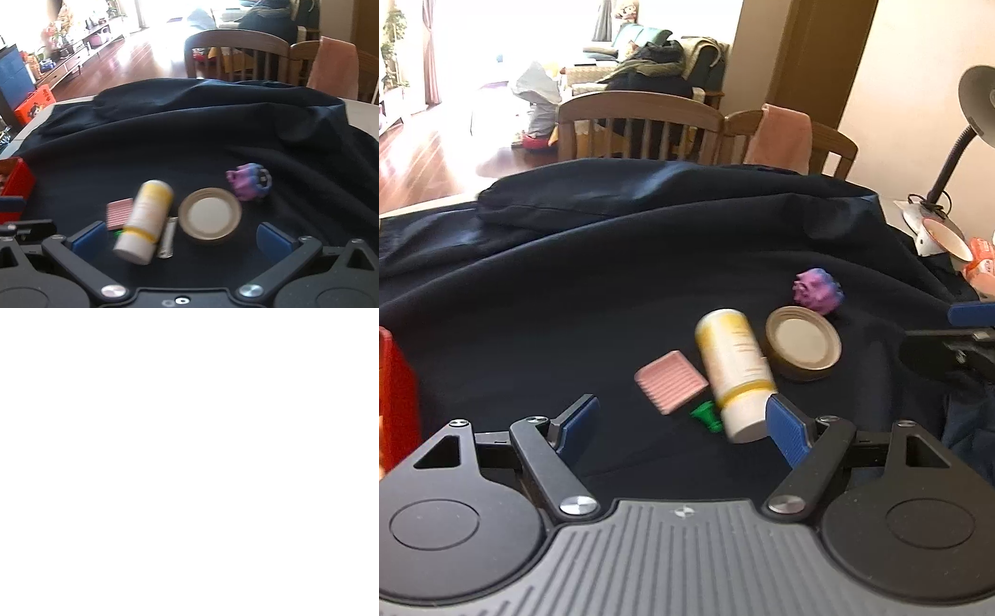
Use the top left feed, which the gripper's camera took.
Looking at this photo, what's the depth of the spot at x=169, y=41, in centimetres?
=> 339.6 cm from the camera.
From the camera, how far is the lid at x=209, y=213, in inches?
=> Roughly 11.2 in.
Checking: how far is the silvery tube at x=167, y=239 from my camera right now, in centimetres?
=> 27.7 cm, roughly.
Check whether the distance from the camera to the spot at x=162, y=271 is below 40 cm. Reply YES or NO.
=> YES
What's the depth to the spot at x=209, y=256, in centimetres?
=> Approximately 25.8 cm.
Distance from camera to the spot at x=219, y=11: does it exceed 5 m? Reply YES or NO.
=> NO
